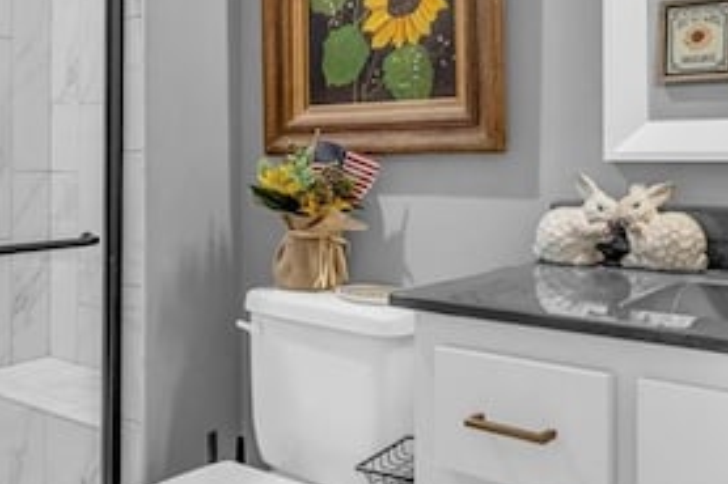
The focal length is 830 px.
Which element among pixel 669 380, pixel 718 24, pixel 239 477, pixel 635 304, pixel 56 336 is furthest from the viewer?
pixel 56 336

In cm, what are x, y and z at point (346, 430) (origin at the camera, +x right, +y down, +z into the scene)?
(-3, 34, 159)

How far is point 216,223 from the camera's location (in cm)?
202

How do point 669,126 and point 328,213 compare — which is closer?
point 669,126

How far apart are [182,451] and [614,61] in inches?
50.5

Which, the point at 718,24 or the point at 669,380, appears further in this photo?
the point at 718,24

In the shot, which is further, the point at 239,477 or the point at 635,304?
the point at 239,477

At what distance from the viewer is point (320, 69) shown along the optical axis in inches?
73.9

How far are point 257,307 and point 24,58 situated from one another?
85 cm

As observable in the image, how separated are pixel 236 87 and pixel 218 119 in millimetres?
97

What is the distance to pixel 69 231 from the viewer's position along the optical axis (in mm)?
1938

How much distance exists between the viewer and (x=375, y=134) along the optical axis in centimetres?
179

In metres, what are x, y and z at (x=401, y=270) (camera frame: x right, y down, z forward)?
(0.08, 0.06, 1.82)

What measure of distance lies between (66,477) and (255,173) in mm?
845

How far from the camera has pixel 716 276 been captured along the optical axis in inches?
53.0

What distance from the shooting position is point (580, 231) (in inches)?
56.0

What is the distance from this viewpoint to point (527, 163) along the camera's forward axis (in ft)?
5.31

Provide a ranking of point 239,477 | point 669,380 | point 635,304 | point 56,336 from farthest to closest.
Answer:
1. point 56,336
2. point 239,477
3. point 635,304
4. point 669,380

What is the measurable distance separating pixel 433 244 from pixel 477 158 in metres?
0.21

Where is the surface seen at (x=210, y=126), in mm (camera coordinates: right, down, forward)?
(-372, -282, 1985)

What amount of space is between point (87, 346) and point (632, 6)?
139 cm

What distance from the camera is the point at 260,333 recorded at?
5.67 feet

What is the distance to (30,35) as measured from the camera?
1.93 m
